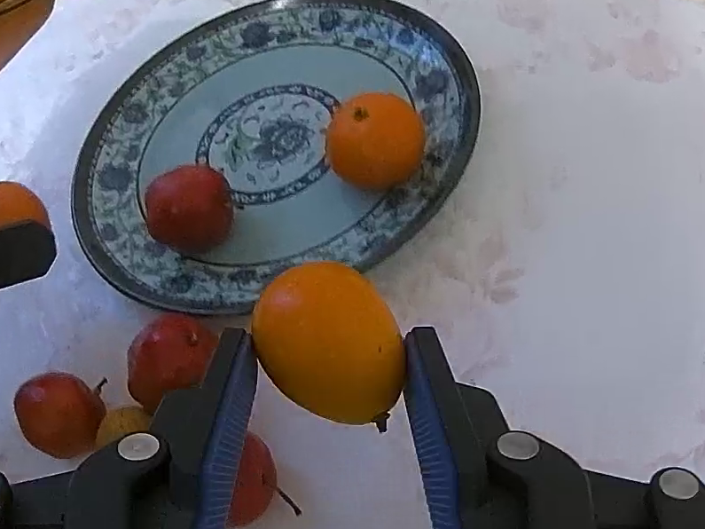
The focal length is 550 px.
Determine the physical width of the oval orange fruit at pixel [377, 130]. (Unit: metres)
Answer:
0.034 m
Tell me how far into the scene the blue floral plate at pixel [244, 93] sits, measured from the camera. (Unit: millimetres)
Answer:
253 mm
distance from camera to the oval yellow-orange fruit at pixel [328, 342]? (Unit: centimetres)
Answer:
10.8 cm
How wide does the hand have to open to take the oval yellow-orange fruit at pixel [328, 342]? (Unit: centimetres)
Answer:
2.9 cm
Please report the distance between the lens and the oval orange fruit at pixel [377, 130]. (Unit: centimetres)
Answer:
18.1 cm
